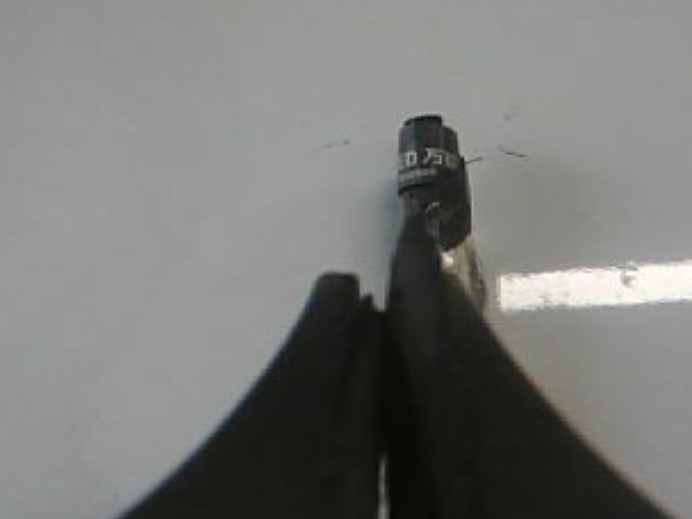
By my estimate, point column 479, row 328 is 4.3 in from the camera.
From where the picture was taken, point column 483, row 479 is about 3.2 in away.
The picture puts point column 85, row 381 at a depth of 14.8 in.
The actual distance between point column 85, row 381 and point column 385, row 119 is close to 5.1 in.
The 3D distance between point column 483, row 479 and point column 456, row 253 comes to 11.2 in.
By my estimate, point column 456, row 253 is 14.3 in from the camera.
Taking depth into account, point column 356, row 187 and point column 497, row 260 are 2.1 in apart.
